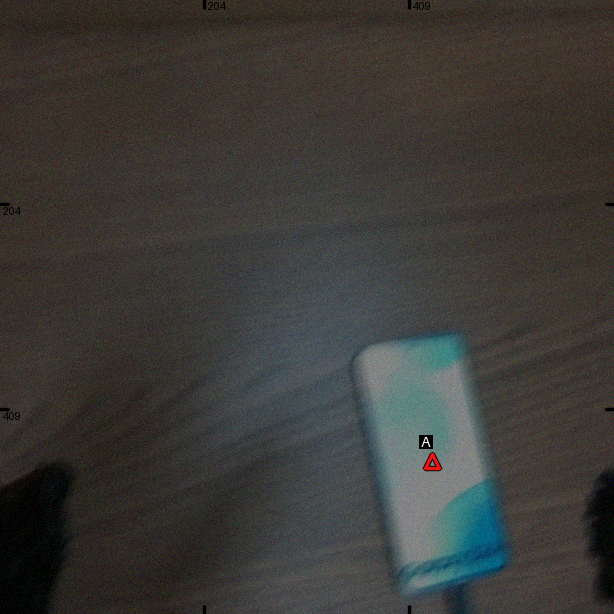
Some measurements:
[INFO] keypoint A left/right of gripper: Right
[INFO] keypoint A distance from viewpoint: 36.3 cm
